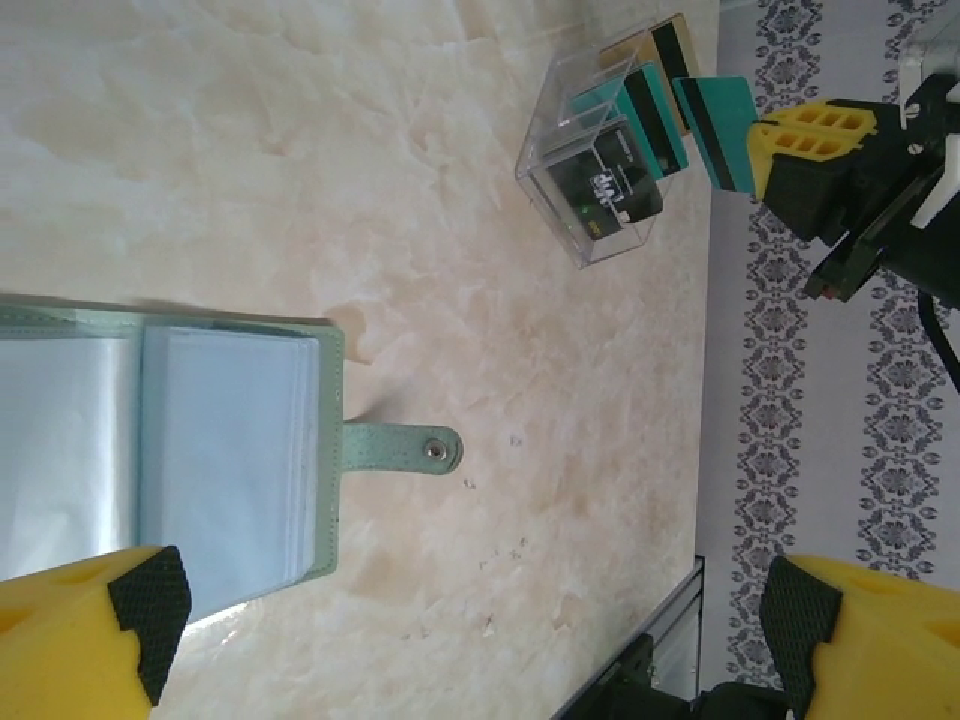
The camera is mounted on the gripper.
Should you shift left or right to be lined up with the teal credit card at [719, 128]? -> right
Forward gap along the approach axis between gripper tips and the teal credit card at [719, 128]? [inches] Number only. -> 12.5
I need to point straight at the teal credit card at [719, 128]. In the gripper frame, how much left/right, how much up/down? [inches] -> right: 5.9, then up: 1.8
